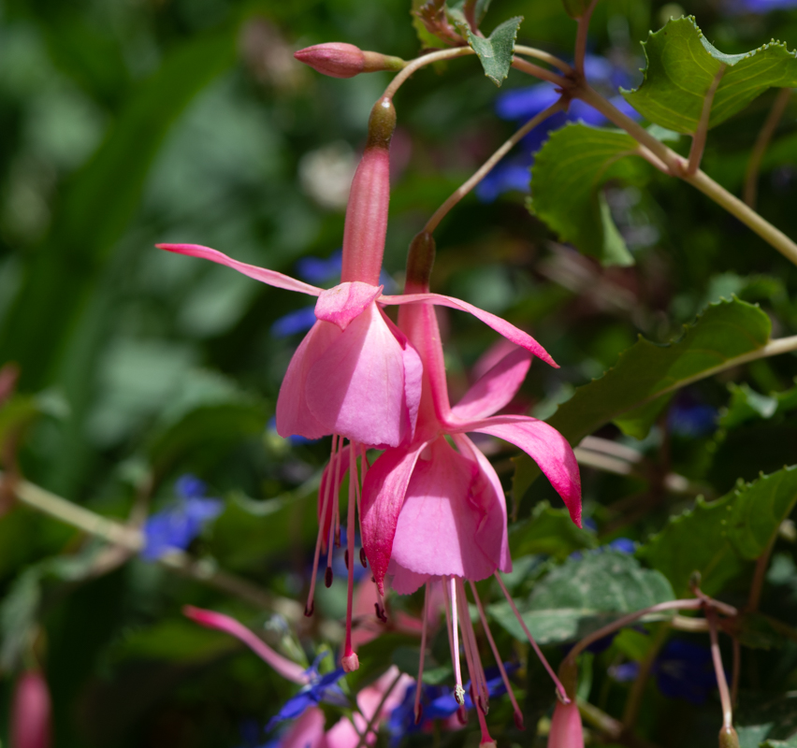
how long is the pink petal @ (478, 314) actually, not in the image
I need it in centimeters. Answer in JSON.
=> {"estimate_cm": 2.9}
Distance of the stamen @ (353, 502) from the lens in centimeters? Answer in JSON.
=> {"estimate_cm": 21.4}
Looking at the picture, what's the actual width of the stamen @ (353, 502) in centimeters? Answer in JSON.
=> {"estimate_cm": 0.1}
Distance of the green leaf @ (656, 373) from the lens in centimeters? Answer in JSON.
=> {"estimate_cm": 23.5}
